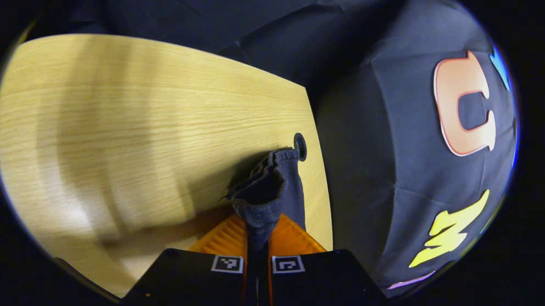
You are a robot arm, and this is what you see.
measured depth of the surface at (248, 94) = 20.1 centimeters
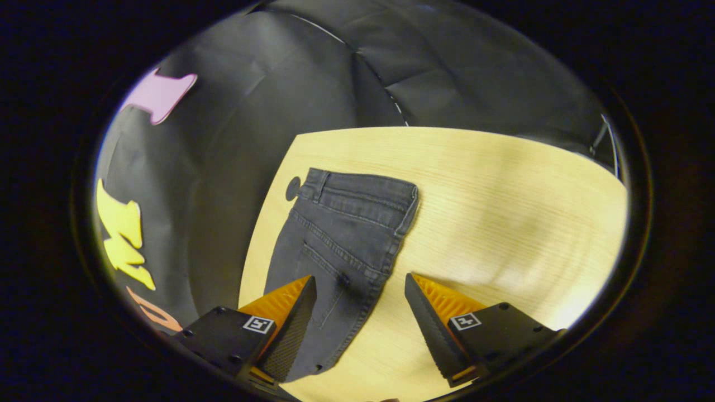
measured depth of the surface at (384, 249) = 16.5 centimeters
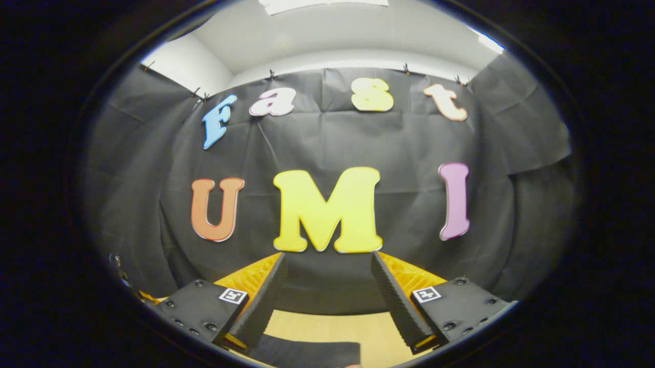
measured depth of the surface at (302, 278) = 51.9 centimeters
